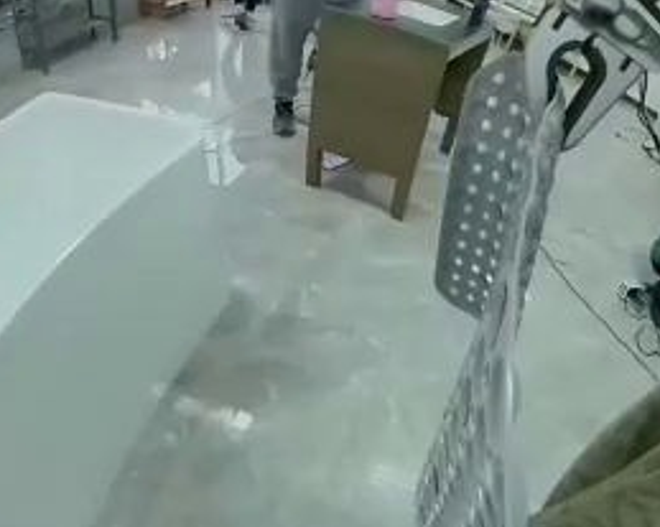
> how about the spot at pixel <330, 230>, is it farther than 1000 millimetres from the camera
Answer yes or no.
Yes
> how about the spot at pixel <416, 436>, is it farther than 1300 millimetres from the camera
Answer yes or no.
No
> how about the spot at pixel <184, 187>, is it farther than 1900 millimetres from the camera
Answer yes or no.
No
> how about the spot at pixel <350, 164>, is it farther than 4000 millimetres from the camera
Answer yes or no.
No
> how about the spot at pixel <172, 281>, is it farther than 2000 millimetres from the camera
Answer yes or no.
No
> how about the spot at pixel <623, 136>, is it farther than 5000 millimetres from the camera
Answer yes or no.
No
